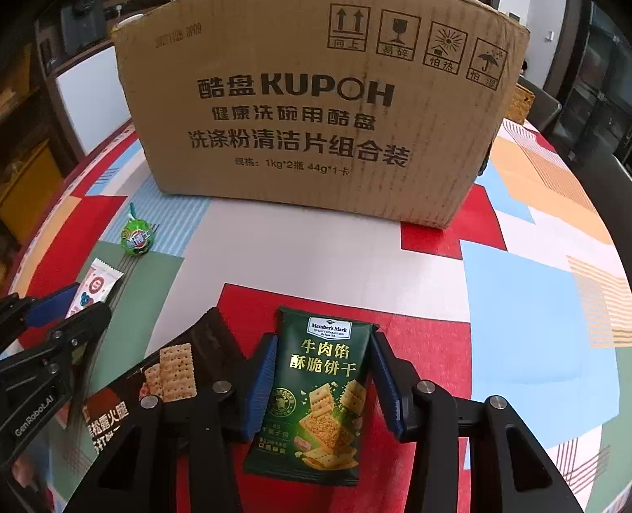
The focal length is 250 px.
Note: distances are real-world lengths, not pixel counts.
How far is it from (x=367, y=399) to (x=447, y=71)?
159 mm

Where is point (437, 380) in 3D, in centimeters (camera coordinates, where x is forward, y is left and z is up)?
(11.2, -6.4, -6.5)

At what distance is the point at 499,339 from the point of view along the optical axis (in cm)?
12.3

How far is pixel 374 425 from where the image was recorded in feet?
0.328

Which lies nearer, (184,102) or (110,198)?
(184,102)

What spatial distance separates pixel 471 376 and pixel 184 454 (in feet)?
0.508

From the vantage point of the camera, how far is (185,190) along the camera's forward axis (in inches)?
6.98

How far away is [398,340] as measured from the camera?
126 millimetres

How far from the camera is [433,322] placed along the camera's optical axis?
13.2 centimetres

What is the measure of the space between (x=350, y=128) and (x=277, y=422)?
5.69 inches

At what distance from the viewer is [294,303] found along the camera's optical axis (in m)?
0.138

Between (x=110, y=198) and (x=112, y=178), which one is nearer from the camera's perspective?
(x=110, y=198)

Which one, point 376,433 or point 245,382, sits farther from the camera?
point 376,433

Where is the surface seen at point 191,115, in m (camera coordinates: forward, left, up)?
(0.122, 0.074, 0.085)

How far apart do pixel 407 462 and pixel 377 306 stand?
89mm

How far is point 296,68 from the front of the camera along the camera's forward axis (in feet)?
0.315

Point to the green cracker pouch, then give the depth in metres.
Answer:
(320, 394), 0.098 metres

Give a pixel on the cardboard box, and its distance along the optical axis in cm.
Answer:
[320, 110], 11.4 cm

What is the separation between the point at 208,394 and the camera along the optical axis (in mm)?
67
